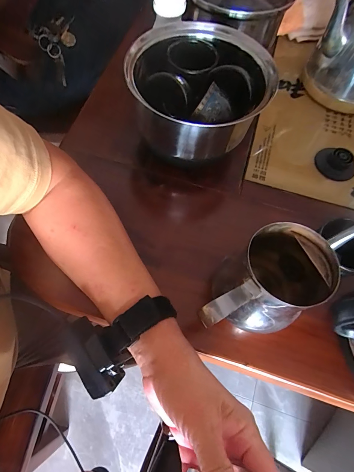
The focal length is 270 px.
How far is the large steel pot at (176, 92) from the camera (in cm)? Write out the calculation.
Edge pixels: (125, 82), (277, 82)
Physical span ≈ 18.0 cm
Span in the image = 277 - 125 = 152 px
Depth = focal length · physical span / span in the image = 270 · 18.0 / 152 = 32.0 cm
